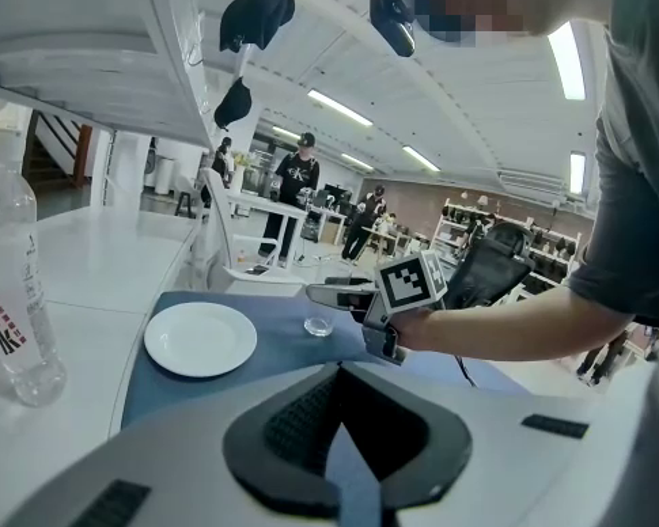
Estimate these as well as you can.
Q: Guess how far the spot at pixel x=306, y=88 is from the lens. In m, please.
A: 3.12 meters
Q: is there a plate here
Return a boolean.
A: true
